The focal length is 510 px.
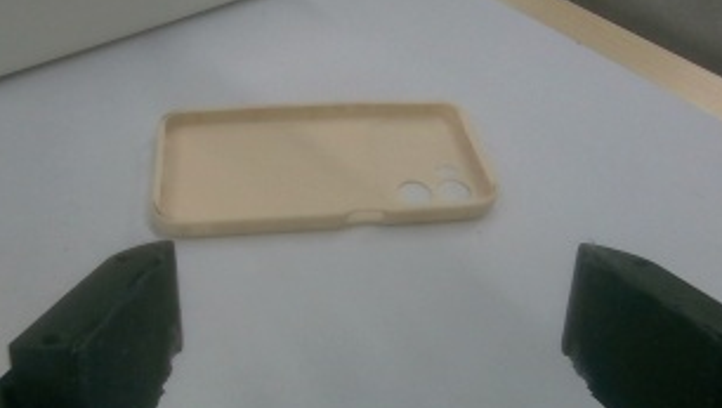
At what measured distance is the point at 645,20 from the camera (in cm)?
189.4

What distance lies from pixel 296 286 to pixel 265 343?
1.16 inches

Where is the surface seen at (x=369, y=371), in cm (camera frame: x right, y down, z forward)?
(0.3, 6.6, 20.0)

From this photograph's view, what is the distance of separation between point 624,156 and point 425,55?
13.7 cm

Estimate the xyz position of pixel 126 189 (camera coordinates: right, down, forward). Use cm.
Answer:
(-11.5, -0.7, 24.4)

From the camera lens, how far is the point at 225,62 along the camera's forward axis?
12.58 inches

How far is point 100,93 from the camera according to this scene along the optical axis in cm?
28.7

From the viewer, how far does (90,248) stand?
0.721ft

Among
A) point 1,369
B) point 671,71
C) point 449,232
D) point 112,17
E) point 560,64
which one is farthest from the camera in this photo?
point 671,71

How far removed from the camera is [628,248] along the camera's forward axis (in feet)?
0.85

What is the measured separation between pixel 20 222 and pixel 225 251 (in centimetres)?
9.5

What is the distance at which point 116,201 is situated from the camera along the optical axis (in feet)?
0.78

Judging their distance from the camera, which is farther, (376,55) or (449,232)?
(376,55)

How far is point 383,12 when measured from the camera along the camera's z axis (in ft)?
1.25

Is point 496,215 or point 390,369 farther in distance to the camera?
point 496,215

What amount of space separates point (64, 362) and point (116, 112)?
25.1 cm

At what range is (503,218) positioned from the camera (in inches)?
10.34

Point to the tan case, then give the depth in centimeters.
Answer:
(317,163), 27.0 centimeters
